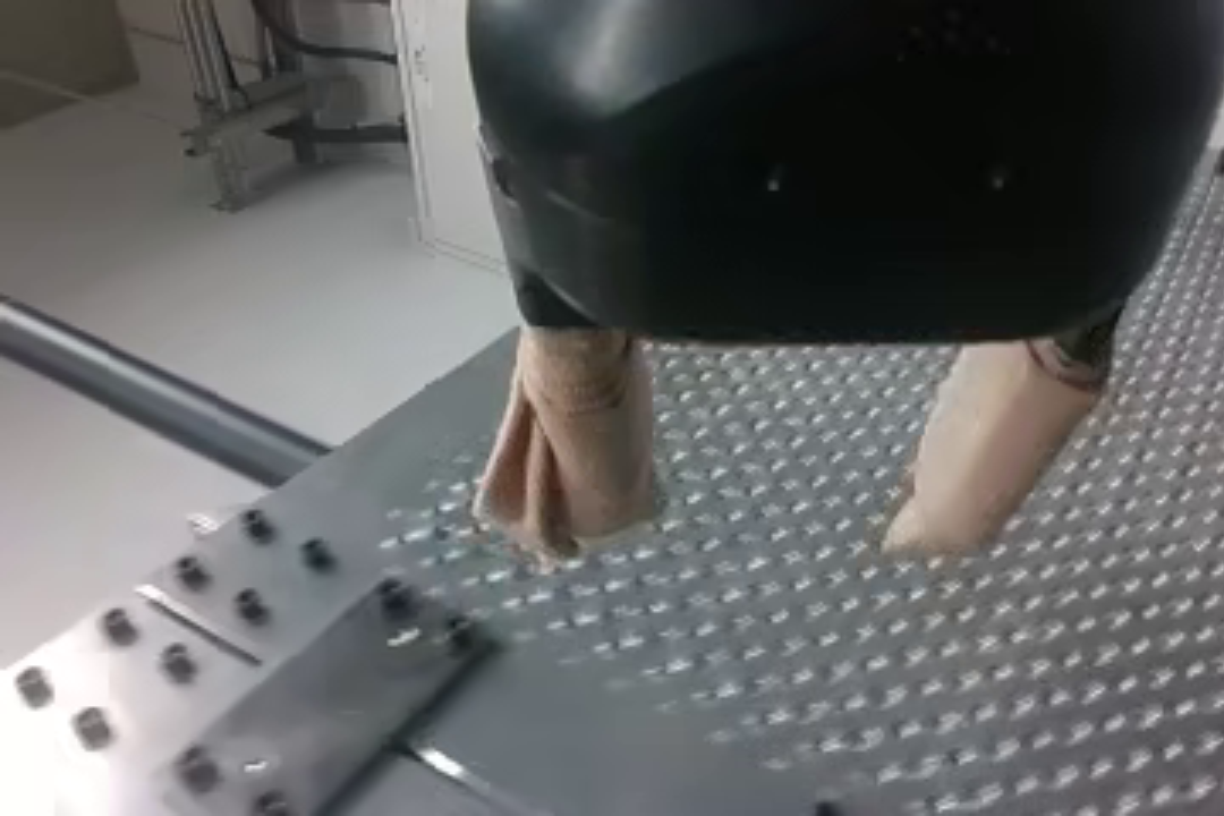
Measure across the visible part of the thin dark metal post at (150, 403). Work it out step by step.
Physical size ≈ 2.9 cm
Edge pixels: (141, 424), (165, 371)
Size in the image = √((165 - 141)² + (424 - 371)²) = 58 px
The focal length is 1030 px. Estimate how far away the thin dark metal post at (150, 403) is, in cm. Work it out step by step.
Distance = focal length × physical size / size in the image = 1030 × 2.9 / 58 = 51.5 cm
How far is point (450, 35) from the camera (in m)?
1.624
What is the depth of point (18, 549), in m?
1.355
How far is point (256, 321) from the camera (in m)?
1.729
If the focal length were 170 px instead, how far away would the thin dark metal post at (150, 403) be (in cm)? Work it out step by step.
Distance = focal length × physical size / size in the image = 170 × 2.9 / 58 = 8.5 cm
